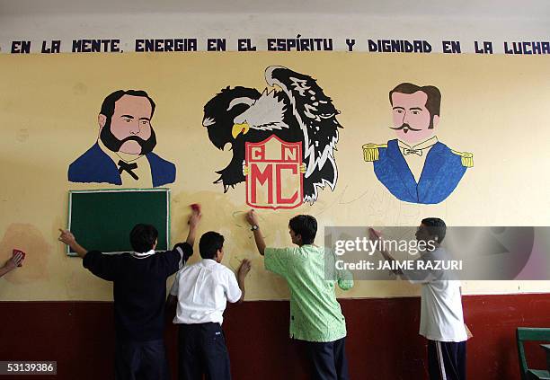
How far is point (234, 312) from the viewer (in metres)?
2.84

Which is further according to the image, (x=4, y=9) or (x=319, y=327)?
(x=4, y=9)

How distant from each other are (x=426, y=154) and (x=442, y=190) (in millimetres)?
307

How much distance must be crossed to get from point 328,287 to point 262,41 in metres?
1.97

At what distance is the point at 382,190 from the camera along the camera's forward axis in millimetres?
3008

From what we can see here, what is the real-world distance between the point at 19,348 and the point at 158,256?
1.40 metres

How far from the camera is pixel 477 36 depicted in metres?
3.23

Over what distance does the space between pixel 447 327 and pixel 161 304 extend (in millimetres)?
1857

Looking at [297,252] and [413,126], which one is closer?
[297,252]

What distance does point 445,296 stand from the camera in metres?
2.59

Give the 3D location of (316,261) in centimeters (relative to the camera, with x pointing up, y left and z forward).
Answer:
(-47, -27, 253)

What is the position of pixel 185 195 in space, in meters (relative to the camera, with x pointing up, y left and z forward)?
(-0.04, 0.67, 2.93)

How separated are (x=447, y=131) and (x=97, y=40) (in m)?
2.89

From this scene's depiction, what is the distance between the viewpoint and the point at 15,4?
2.99 meters

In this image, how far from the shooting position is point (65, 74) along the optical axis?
3035 millimetres

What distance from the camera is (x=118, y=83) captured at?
3.03 meters

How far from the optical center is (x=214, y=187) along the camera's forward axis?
2.94 m

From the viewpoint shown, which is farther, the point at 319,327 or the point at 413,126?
the point at 413,126

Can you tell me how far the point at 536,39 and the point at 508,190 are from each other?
133 centimetres

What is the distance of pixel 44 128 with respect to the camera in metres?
2.98

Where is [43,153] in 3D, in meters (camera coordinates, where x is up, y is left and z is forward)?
(0.28, 1.76, 2.95)
